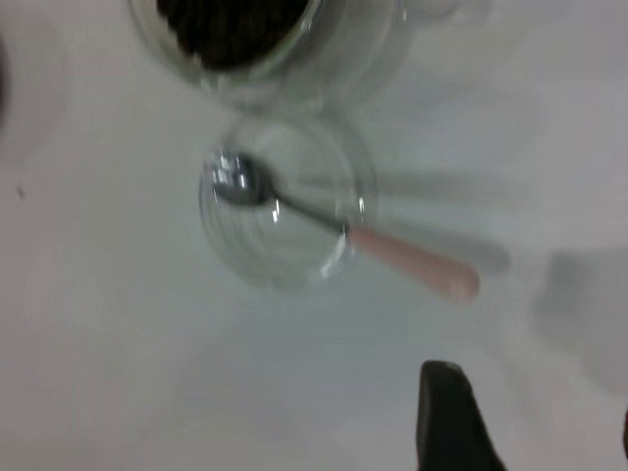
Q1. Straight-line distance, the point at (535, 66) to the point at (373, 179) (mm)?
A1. roughly 84 millimetres

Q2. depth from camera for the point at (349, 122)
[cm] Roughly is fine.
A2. Maybe 29 centimetres.

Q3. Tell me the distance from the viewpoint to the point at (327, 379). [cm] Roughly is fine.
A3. Depth: 30 centimetres.

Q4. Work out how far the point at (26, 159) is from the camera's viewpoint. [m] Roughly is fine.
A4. I'd say 0.38 metres.

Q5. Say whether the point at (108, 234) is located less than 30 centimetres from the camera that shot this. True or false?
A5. false

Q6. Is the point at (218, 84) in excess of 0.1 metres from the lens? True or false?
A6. true

